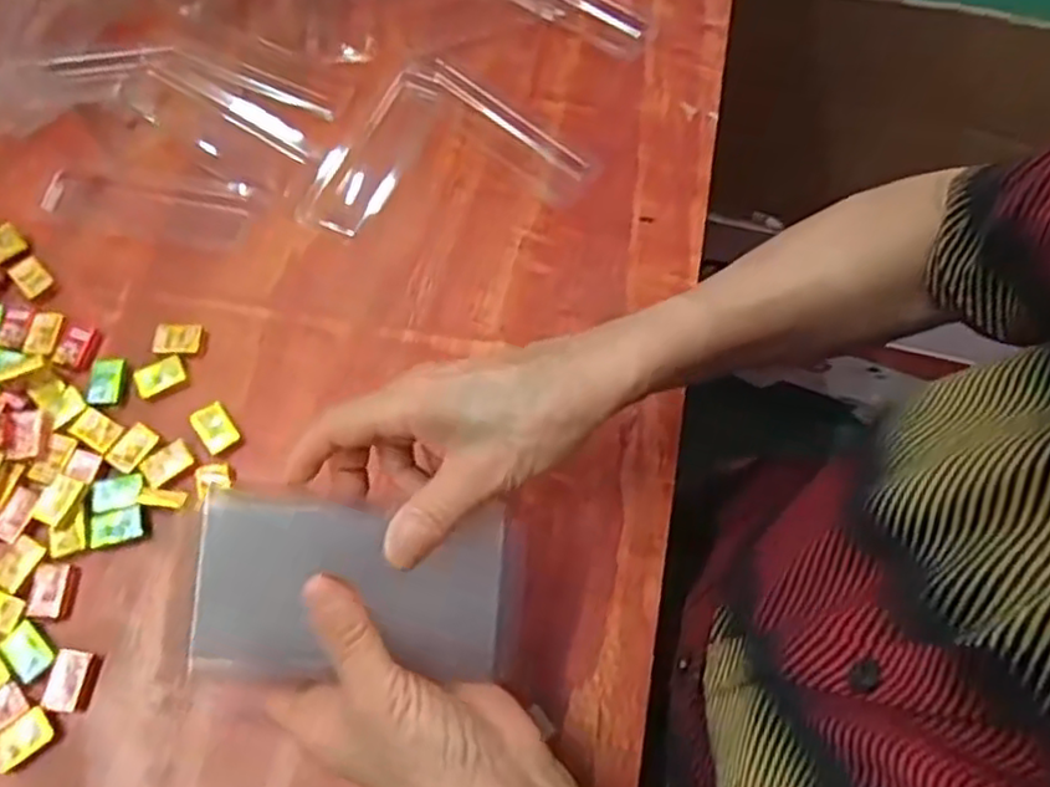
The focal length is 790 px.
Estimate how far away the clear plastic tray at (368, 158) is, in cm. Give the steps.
Edge pixels: (428, 67), (323, 230)
Real size ~ 11.9 cm
Size in pixels = sqrt((428 - 323)**2 + (230 - 67)**2) = 194 px
Depth = focal length * real size / size in pixels = 790 * 11.9 / 194 = 48.5 cm
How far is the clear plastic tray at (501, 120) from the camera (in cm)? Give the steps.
Edge pixels: (412, 65), (580, 187)
Real size ~ 13.0 cm
Size in pixels = sqrt((580 - 412)**2 + (187 - 65)**2) = 208 px
Depth = focal length * real size / size in pixels = 790 * 13.0 / 208 = 49.4 cm
